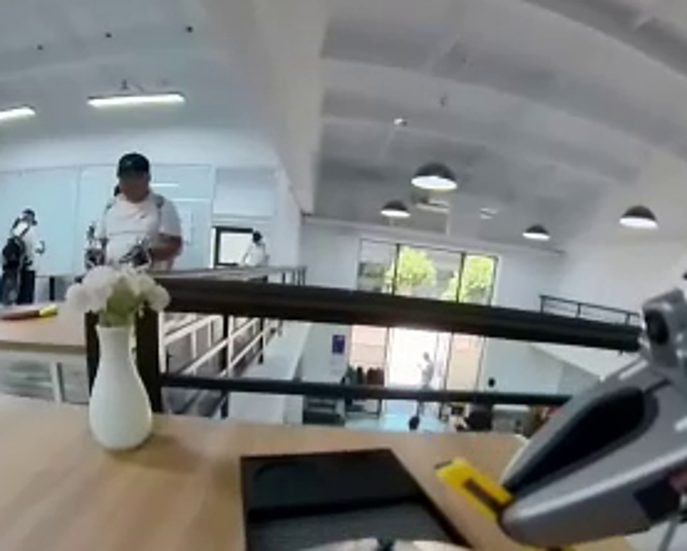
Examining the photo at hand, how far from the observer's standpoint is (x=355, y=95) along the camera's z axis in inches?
198.40

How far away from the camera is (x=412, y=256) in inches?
260.73

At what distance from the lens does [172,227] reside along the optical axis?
2259 millimetres

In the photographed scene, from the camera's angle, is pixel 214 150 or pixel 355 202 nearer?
pixel 214 150

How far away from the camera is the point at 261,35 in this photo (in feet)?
5.73

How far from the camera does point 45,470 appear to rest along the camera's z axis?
0.44 m

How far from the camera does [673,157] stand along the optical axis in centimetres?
456.1

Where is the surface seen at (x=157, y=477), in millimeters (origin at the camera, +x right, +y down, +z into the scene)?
(-282, 285, 474)

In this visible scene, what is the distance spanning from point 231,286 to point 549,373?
8.12 metres

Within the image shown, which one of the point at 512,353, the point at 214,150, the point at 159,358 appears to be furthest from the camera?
the point at 512,353

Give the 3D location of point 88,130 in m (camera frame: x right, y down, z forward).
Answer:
(-3.598, -2.181, 4.886)

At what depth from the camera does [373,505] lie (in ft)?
1.18

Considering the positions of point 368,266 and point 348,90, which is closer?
point 348,90

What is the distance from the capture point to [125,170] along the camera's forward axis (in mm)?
2056

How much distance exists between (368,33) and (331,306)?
13.478ft

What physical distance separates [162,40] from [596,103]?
17.274ft

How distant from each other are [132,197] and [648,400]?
252.4 centimetres

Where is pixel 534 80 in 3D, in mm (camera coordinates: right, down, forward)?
(2238, -2469, 4167)

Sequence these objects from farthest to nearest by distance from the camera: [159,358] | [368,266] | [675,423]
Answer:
1. [368,266]
2. [159,358]
3. [675,423]

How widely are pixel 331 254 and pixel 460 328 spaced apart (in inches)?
230.47

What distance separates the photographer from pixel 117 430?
53.2 centimetres

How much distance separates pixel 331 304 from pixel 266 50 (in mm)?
1654

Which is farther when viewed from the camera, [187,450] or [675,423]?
[187,450]
